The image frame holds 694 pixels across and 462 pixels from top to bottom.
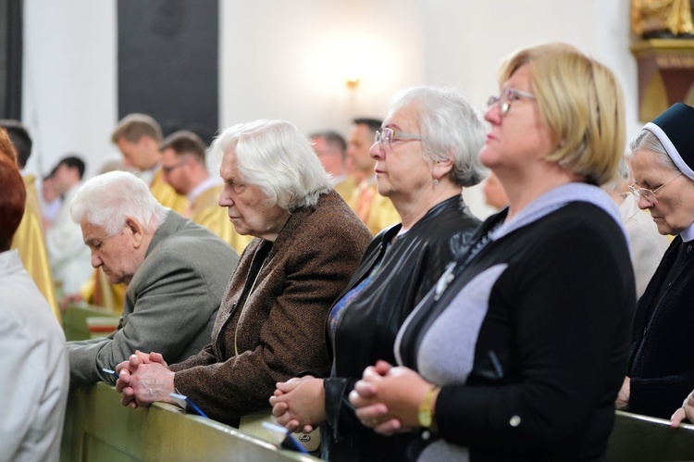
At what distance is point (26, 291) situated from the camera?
416 centimetres

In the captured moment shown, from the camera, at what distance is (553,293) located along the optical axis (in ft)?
10.4

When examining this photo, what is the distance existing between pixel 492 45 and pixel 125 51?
5.74 metres

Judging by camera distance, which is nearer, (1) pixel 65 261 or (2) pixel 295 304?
(2) pixel 295 304

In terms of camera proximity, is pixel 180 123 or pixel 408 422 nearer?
pixel 408 422

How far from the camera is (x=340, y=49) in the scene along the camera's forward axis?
19119 millimetres

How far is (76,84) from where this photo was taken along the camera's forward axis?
18.4 metres

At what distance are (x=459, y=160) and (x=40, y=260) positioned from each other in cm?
636

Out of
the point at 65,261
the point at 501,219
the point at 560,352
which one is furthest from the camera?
the point at 65,261

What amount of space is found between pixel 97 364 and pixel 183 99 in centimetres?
1275

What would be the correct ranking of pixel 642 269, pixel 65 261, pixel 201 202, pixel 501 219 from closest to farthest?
pixel 501 219, pixel 642 269, pixel 201 202, pixel 65 261

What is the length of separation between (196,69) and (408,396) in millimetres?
15556

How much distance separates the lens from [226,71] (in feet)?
62.0

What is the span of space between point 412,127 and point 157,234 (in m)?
2.08

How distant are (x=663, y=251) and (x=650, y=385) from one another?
1.50 metres

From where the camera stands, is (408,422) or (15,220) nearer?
(408,422)

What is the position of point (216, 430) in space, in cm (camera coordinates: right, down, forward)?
(-33, 51, 423)

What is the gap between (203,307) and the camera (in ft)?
20.0

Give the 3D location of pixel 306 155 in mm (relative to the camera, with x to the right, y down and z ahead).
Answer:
(-134, -252, 5491)

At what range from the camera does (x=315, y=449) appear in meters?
5.15

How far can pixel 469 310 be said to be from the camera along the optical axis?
10.8 ft

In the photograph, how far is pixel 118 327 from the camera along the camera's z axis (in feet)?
21.8

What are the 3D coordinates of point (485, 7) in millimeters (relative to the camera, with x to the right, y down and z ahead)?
(1172, -1890, 13983)
